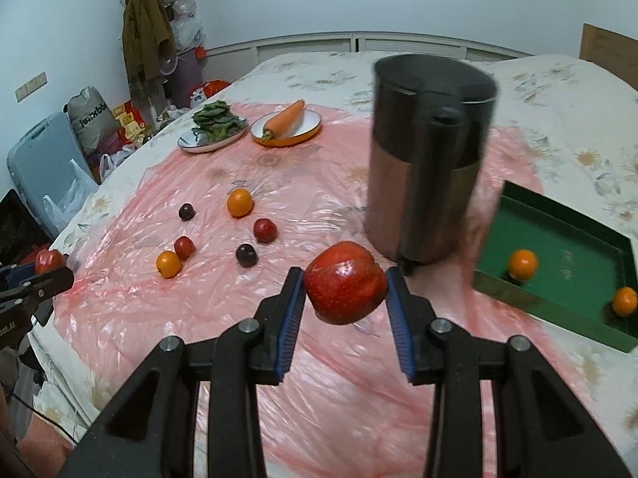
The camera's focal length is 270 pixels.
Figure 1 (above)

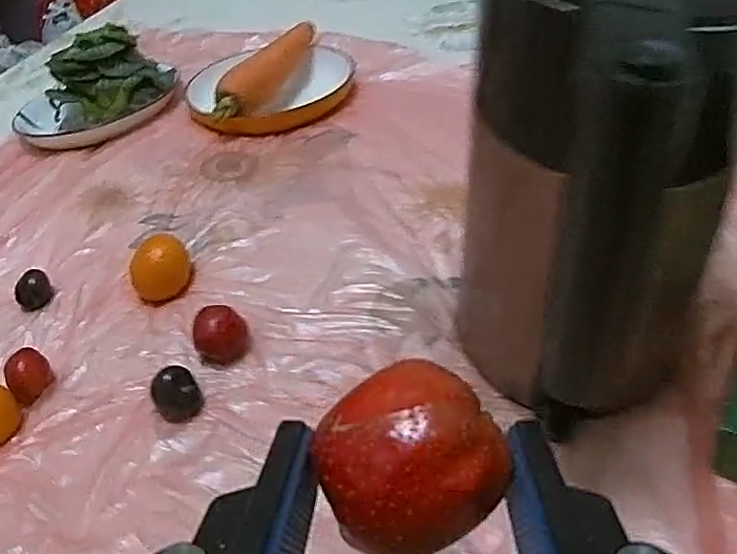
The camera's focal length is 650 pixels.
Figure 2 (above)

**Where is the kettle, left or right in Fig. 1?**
Right

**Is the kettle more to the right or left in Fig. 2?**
Right

